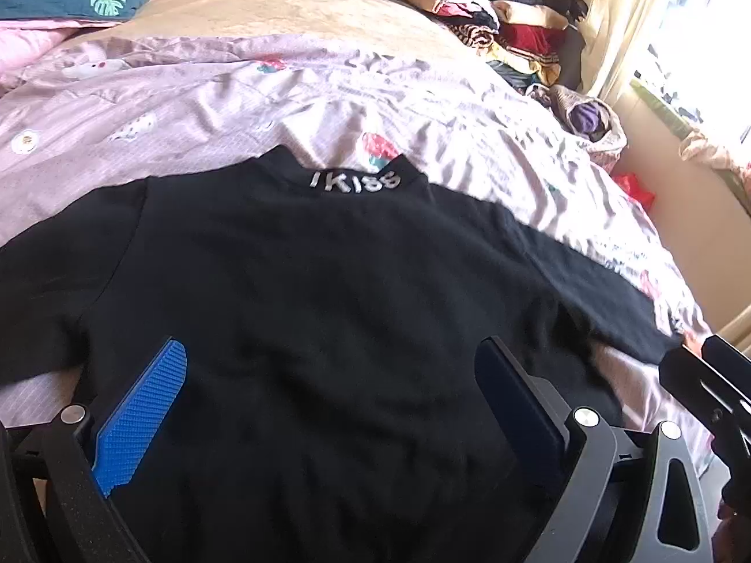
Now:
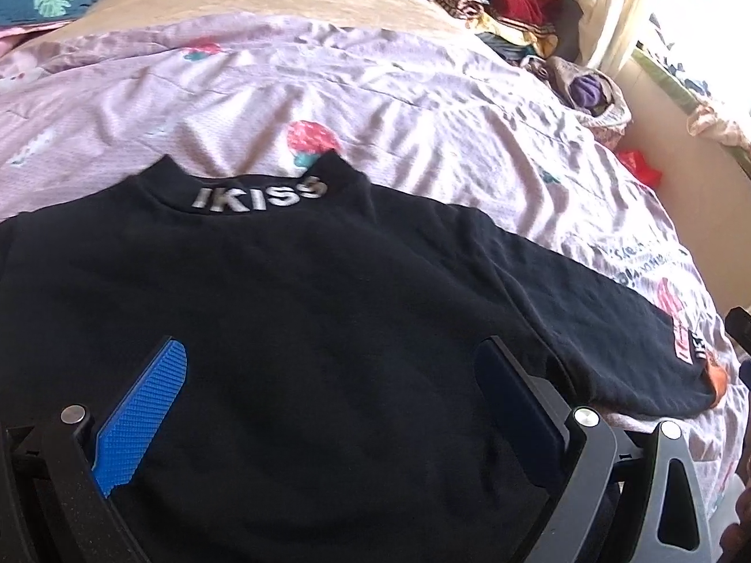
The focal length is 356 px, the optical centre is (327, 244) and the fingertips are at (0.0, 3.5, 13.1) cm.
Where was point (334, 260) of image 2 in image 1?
[414, 228]
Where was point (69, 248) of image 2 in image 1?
[208, 207]
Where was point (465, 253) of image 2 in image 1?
[498, 233]
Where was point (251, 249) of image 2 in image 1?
[359, 217]
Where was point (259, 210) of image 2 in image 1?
[357, 192]
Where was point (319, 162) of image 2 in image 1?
[393, 162]
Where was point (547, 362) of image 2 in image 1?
[557, 307]
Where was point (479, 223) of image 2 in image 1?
[504, 214]
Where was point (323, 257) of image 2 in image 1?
[407, 226]
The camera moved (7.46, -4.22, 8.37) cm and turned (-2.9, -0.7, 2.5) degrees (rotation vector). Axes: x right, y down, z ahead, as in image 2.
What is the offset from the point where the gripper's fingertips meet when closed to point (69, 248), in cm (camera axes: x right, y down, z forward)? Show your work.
Match in image 1: (208, 207)
Lens distortion: too large to triangulate
Estimated depth ≈ 18.7 cm
Right of the camera ≈ -16.8 cm
Down from the camera ≈ 0.3 cm
Offset = (right, down, depth) - fingertips = (-16.8, 0.3, 18.7) - (0.0, 3.5, 13.1) = (-16.8, -3.2, 5.6) cm
Between the fingers? no
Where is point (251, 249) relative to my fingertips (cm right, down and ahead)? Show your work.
Match in image 1: (359, 217)
Lens distortion: small
Corrected for the turn = (359, 217) rotated by (2.9, 0.7, -2.5) degrees = (362, 197)
Disparity in x = 362 - 251 = 111 px
Pixels from centre = 362 - 327 = 35 px
Depth = (focal length · move right - pixels from centre · move ahead) / disparity = (356 · 7.46 - 35 · 8.37) / 111 = (2655.76 - 292.95) / 111 = 2362.81 / 111 = 21.3 cm
Right of the camera = (x - centre x) · depth / focal length = (251 - 327) · 21.3 / 356 = -4.5 cm
Down from the camera = (y - centre y) · depth / focal length = (249 - 244) · 21.3 / 356 = 0.3 cm
Offset = (right, down, depth) - fingertips = (-4.5, 0.3, 21.3) - (0.0, 3.5, 13.1) = (-4.5, -3.2, 8.2) cm
Between the fingers? no
